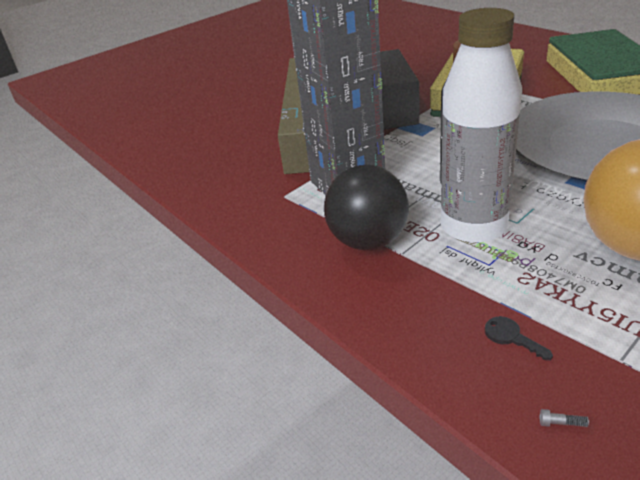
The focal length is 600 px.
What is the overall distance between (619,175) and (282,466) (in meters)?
0.915

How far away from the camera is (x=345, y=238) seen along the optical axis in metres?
0.385

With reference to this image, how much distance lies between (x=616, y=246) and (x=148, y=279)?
1383mm

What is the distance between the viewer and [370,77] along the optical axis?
402 mm

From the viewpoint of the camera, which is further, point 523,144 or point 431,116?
point 431,116

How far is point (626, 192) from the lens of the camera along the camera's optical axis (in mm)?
336

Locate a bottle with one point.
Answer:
[480, 128]

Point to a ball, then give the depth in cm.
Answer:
[366, 207], 37.0 cm

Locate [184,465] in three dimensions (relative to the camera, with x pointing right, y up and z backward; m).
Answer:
(-0.254, -0.423, -1.123)

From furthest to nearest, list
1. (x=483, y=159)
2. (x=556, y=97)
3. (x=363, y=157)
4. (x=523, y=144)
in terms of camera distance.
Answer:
(x=556, y=97), (x=523, y=144), (x=363, y=157), (x=483, y=159)

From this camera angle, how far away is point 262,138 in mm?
561

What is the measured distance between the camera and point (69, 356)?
54.50 inches

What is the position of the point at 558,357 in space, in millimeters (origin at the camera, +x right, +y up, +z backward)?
(127, -63, -319)

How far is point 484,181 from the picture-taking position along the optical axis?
374mm

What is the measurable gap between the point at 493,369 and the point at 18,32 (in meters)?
4.082

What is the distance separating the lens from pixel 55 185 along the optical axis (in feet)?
6.726

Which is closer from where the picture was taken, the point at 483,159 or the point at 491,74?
the point at 491,74

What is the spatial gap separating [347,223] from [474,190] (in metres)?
0.083

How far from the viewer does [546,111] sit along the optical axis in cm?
51.7
